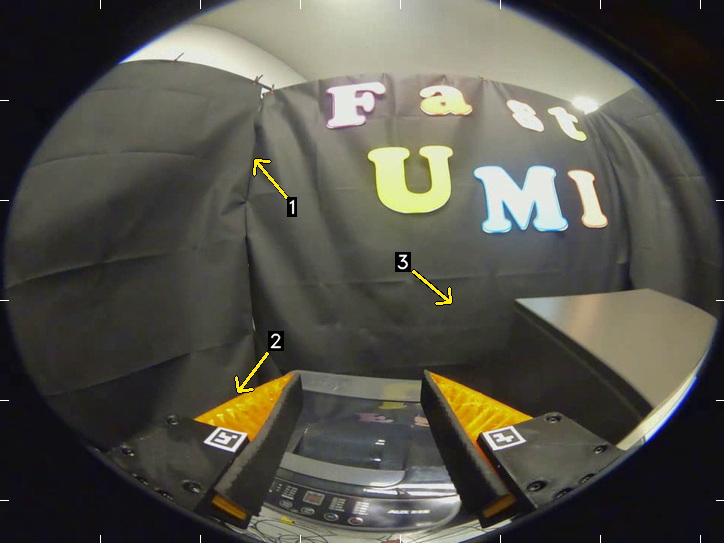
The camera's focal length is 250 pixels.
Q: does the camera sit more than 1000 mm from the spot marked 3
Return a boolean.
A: False
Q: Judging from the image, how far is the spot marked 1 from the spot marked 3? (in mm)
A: 991 mm
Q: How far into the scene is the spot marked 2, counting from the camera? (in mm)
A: 697 mm
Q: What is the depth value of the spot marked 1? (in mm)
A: 836 mm
